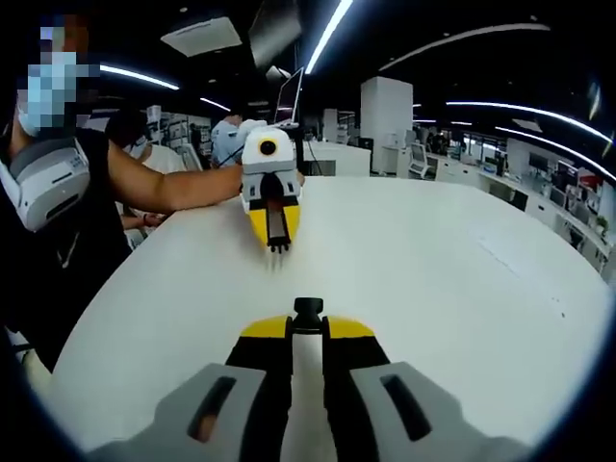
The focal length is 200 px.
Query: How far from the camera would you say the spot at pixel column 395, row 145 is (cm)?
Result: 388.3cm
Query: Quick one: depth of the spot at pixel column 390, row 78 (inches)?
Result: 139.0in
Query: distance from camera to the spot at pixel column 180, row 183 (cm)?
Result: 36.6cm
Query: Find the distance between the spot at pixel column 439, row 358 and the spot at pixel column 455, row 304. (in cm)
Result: 7.1cm
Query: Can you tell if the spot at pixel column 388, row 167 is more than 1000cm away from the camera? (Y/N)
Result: N
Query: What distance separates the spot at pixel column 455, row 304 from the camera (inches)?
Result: 6.1in
